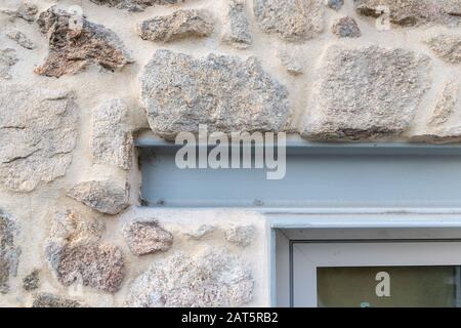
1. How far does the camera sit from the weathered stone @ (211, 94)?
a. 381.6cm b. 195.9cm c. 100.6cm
b.
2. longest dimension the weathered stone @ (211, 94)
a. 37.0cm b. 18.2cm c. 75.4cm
a.
